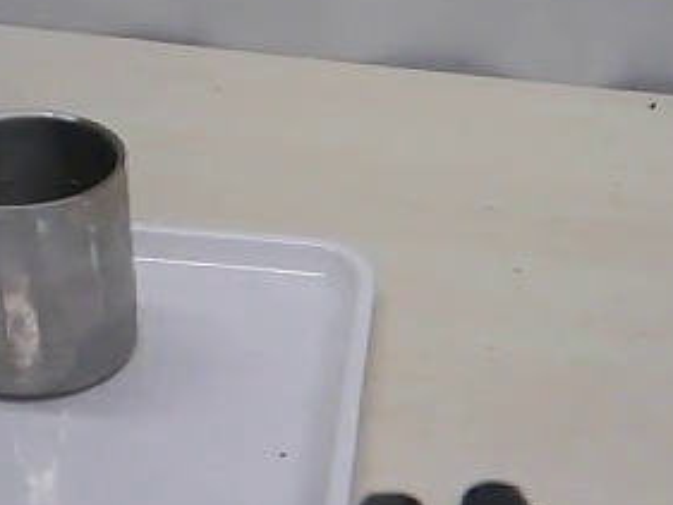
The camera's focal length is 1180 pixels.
- farther item, the point at (379,264) vs the point at (420,408): the point at (379,264)
- sensor-to-point at (554,168) distance: 62.6 centimeters
- the point at (477,108) camera range: 68.7 centimeters
- the point at (334,432) camera distance: 42.6 centimeters
- the point at (53,65) minus the point at (147,475) depth: 29.1 centimeters
